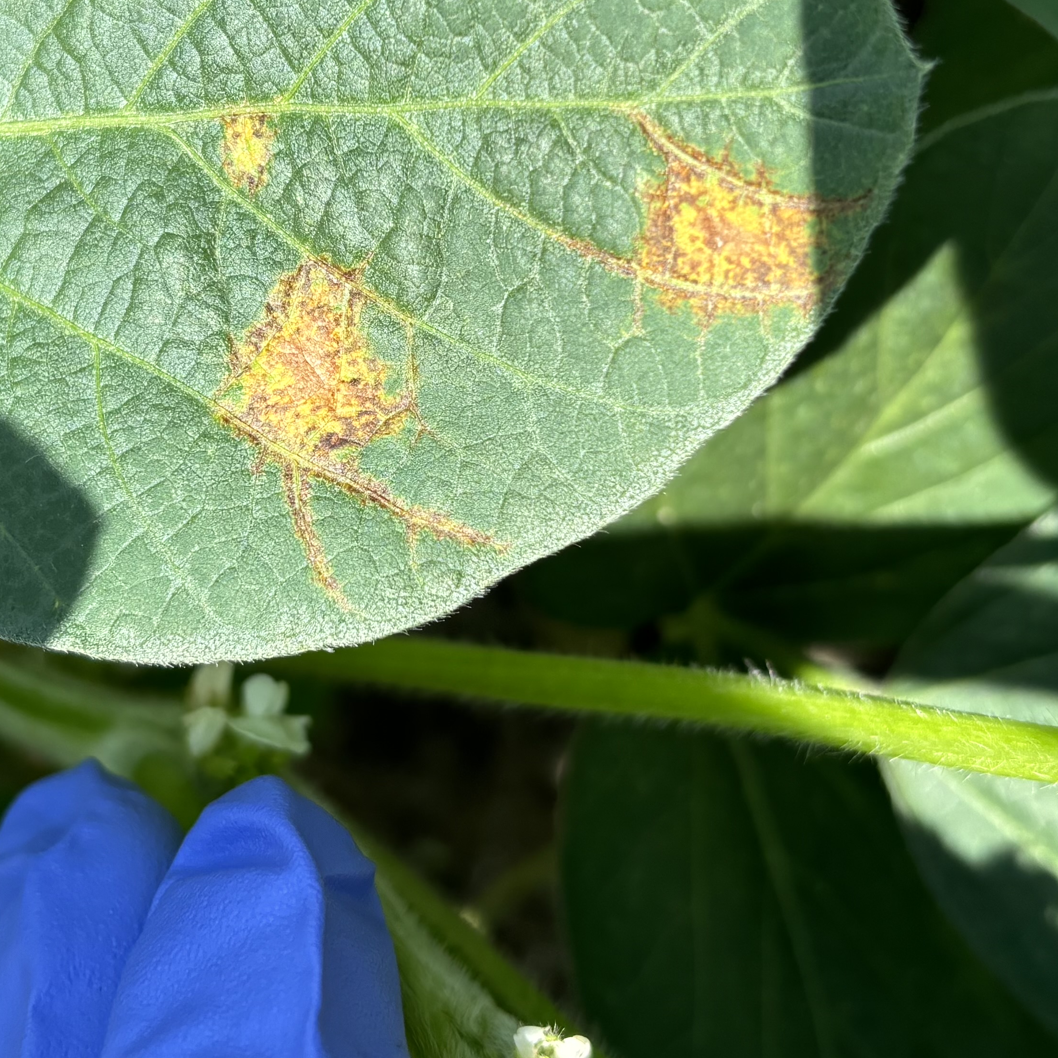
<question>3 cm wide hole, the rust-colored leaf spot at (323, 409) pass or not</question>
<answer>Yes</answer>
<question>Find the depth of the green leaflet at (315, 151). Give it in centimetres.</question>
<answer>Somewhere near 22.0 cm.</answer>
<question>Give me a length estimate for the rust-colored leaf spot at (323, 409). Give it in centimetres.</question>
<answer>It's 2.6 cm long.</answer>
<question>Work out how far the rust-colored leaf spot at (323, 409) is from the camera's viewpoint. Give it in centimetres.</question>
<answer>Around 21.8 cm.</answer>
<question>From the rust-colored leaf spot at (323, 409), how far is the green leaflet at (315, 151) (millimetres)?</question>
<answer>~20 mm</answer>
